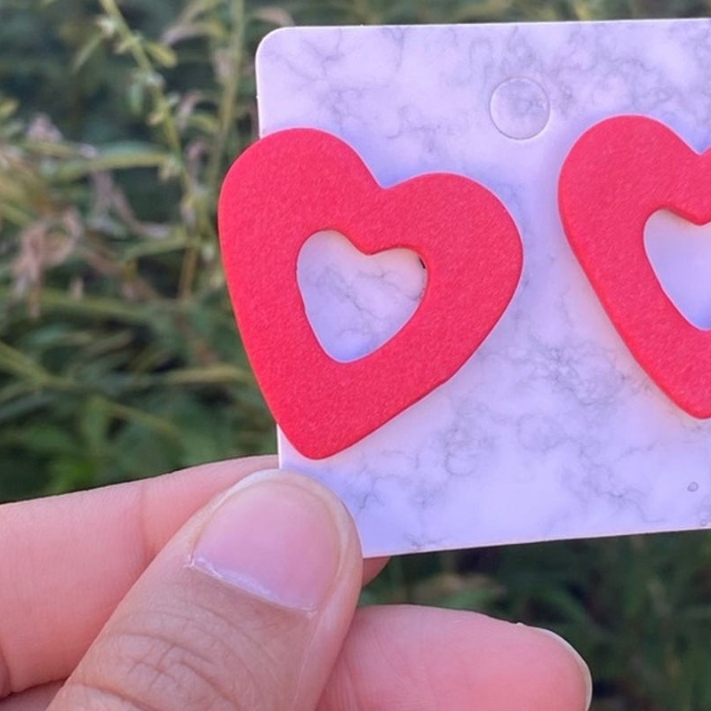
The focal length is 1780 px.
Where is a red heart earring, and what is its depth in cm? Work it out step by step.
Location: (370, 222)
Edge pixels: (267, 137), (427, 391)
Apparent size = √((427 − 267)² + (391 − 137)²) = 300 px
Real size ≈ 2.9 cm
Depth = focal length × real size / apparent size = 1780 × 2.9 / 300 = 17.2 cm
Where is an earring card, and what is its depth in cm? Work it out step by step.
Location: (551, 332)
Edge pixels: (443, 29), (603, 532)
Apparent size = √((603 − 443)² + (532 − 29)²) = 528 px
Real size ≈ 5.3 cm
Depth = focal length × real size / apparent size = 1780 × 5.3 / 528 = 17.9 cm
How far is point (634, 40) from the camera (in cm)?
18.2
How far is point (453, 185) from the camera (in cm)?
17.4
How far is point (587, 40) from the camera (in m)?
0.182
